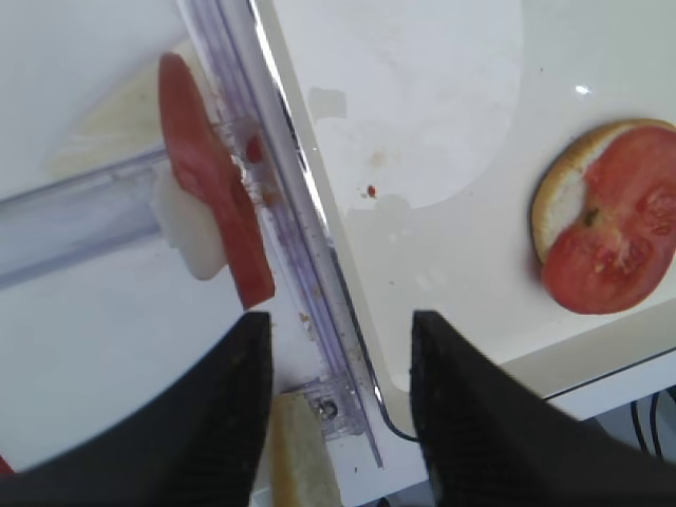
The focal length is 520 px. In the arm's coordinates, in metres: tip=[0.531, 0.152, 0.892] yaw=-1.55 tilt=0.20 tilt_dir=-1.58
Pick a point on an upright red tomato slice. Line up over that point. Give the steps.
Upright red tomato slice: at (242, 235)
Going straight down, the gripper lands at: (288, 198)
Offset right in the picture ≈ -0.021 m
Offset up in the picture ≈ 0.008 m, after correcting for the viewing angle (in raw pixels, the point is below the landing spot)
Picture right, in the arm's axes = (cos(yaw), sin(yaw)) = (cos(-1.55), sin(-1.55)) = (0.021, -1.000)
Picture up, in the arm's axes = (-sin(yaw), cos(yaw)) = (1.000, 0.021)
Move = offset right · picture right + offset up · picture up = -0.021 · (0.021, -1.000) + 0.008 · (1.000, 0.021) = (0.008, 0.021) m
Target = tip + move = (0.531, 0.152) + (0.008, 0.021) = (0.539, 0.173) m
Distance to move = √(0.008² + 0.021²) = 0.022 m
Lined up before the move (within 0.02 m)? 0.022 ≥ 0.02, so no
